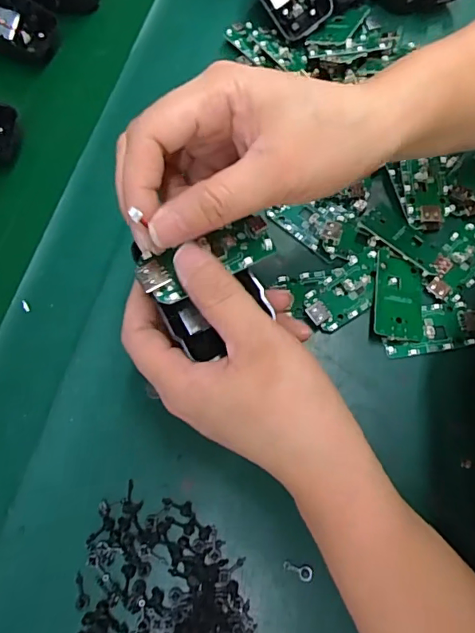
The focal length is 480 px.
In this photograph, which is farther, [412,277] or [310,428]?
[412,277]

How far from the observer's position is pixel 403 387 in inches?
11.47

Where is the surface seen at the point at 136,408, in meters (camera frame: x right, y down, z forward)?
(-0.061, 0.056, 0.292)

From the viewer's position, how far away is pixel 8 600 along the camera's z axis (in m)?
0.251

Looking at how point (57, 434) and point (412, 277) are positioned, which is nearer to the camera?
point (57, 434)

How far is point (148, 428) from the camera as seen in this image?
28.7 centimetres

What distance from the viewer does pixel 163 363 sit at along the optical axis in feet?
0.668

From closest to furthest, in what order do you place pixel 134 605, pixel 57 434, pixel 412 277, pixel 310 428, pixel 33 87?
pixel 310 428 → pixel 134 605 → pixel 57 434 → pixel 412 277 → pixel 33 87

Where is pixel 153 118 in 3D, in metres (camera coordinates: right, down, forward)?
(-0.032, -0.077, 0.186)

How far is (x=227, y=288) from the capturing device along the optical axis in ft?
0.633

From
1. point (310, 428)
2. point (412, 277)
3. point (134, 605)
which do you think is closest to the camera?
point (310, 428)

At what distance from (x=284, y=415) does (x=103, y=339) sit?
0.519 feet

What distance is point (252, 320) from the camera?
0.626ft

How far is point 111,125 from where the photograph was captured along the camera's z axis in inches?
13.71

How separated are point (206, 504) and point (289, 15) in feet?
1.204

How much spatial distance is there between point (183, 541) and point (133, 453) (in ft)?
0.184

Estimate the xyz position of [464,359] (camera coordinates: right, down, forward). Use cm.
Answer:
(13.9, 2.7, 29.5)

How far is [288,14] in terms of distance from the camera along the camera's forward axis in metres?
0.383

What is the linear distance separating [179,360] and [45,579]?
151 mm

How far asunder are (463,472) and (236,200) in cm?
20.2

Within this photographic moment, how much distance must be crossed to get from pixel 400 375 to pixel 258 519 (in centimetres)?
12.0

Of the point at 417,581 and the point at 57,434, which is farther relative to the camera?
the point at 57,434

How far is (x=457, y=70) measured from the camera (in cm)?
21.3
